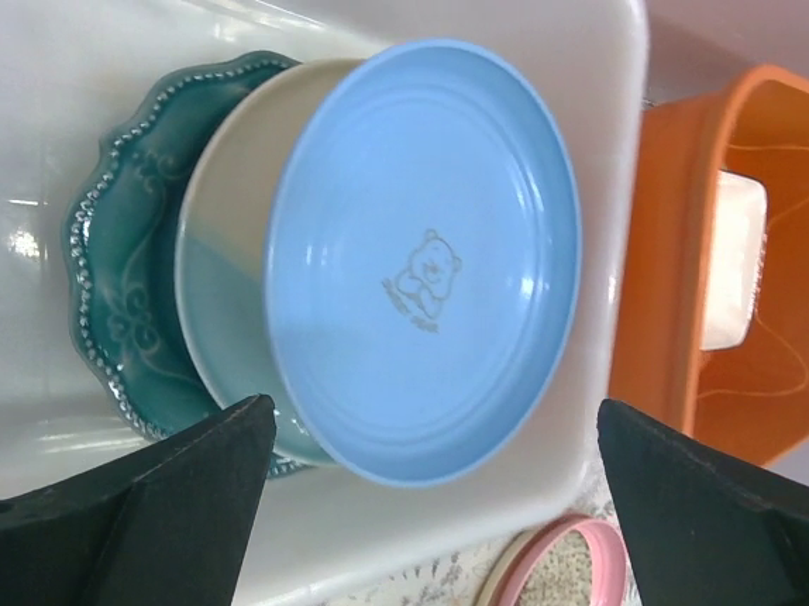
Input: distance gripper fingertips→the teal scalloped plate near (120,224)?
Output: Around 6.3 inches to the teal scalloped plate near (120,224).
